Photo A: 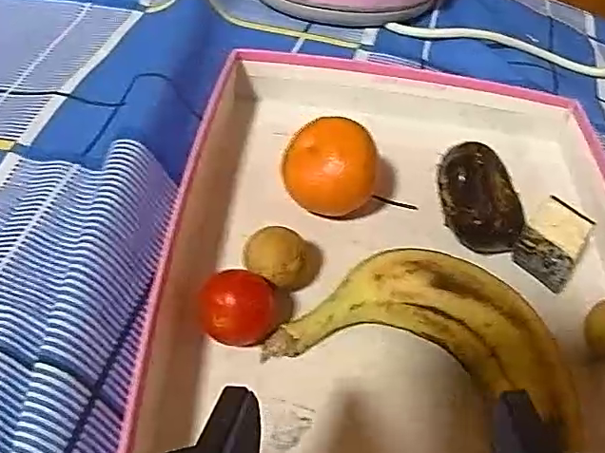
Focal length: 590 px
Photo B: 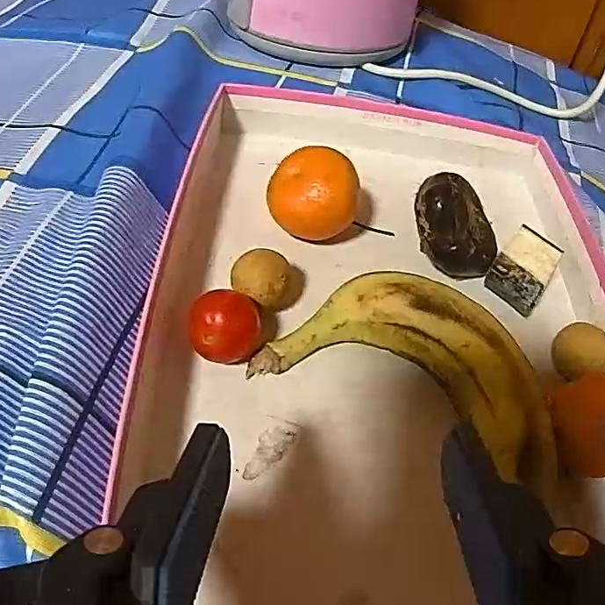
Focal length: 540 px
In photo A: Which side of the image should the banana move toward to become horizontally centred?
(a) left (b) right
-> (a) left
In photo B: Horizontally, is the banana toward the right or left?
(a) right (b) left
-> (a) right
